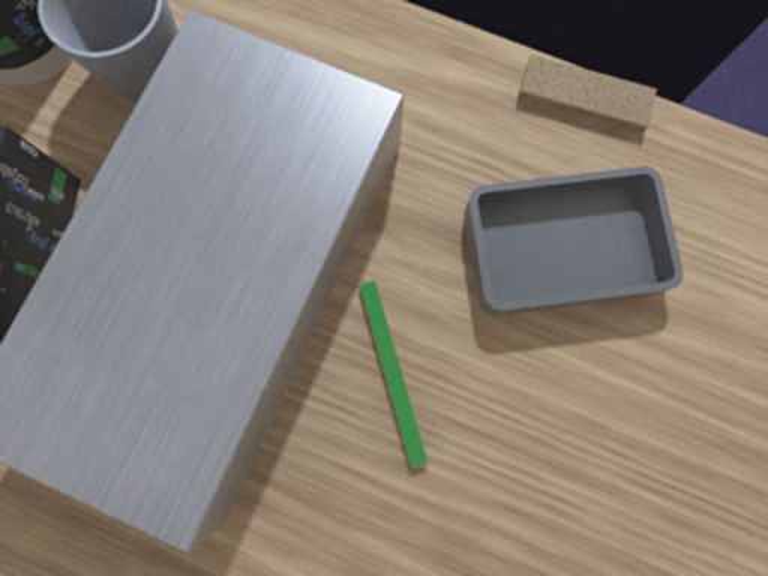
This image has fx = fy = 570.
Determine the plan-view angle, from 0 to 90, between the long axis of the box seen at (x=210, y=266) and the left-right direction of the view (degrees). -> 66 degrees
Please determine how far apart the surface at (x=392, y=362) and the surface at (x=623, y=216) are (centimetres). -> 14 centimetres
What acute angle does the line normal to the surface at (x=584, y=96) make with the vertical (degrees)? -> 0 degrees
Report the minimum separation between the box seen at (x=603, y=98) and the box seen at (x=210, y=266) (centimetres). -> 7 centimetres
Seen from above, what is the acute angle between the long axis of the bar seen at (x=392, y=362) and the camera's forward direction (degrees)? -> 17 degrees
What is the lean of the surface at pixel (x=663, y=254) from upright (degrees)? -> 2 degrees
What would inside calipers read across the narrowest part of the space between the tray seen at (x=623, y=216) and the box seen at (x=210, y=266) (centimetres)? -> 4 centimetres
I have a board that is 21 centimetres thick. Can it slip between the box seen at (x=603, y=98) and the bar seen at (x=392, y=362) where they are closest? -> no
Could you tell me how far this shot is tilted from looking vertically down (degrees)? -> 11 degrees
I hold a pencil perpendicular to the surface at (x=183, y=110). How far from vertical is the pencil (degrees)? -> 0 degrees
